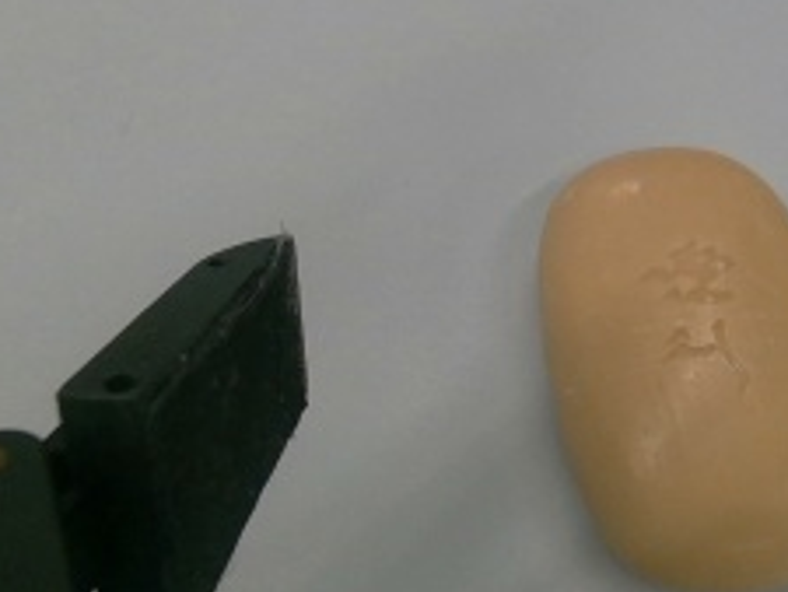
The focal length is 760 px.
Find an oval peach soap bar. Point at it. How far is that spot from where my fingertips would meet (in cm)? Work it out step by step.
Where the fingertips would meet: pixel (573, 285), depth ≈ 11.4 cm
Oval peach soap bar: pixel (702, 366), depth ≈ 13.7 cm
Forward = object depth − fingertip depth = 13.7 − 11.4 = 2.3 cm
Right of the fingertips ≈ 2.5 cm
Down from the fingertips ≈ 1.6 cm
Total distance = √(forward² + right² + down²) = √(2.3² + 2.5² + 1.6²) = 3.8 cm
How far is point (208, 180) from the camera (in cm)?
19.4
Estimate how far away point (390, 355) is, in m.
0.168
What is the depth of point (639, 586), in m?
0.142
